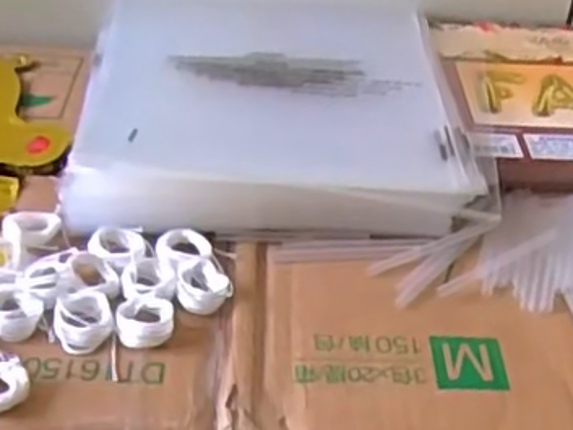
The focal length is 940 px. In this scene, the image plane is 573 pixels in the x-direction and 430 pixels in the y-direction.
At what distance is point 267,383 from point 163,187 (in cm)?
12.8

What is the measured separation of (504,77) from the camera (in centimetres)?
60.3

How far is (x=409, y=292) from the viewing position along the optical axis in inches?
18.59

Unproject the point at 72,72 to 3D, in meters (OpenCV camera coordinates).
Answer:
(-0.144, -0.096, 0.636)

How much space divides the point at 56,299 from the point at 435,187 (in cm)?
20.1

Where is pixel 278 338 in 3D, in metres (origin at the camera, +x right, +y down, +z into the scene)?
(-0.004, 0.059, 0.446)

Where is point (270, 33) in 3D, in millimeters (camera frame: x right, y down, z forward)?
(-11, -123, 633)

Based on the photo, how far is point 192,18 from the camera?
644 millimetres

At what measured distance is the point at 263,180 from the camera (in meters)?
0.497

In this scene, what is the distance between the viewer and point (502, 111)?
573 mm

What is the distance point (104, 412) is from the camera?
1.344ft

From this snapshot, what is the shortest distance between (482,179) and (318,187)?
0.089 m

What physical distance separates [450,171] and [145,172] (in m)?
0.163

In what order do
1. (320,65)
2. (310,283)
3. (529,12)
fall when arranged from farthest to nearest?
(529,12)
(320,65)
(310,283)

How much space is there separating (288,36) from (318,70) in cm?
5.4

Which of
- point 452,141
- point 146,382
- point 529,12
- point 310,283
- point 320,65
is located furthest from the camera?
point 529,12

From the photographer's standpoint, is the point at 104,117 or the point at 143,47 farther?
the point at 143,47

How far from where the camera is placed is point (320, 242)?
1.642ft

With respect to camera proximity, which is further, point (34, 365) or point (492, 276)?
point (492, 276)

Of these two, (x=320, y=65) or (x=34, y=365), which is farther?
(x=320, y=65)

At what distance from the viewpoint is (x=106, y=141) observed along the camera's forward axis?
0.512 metres

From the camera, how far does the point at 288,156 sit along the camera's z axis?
1.685ft

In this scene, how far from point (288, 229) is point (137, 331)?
10.6 centimetres
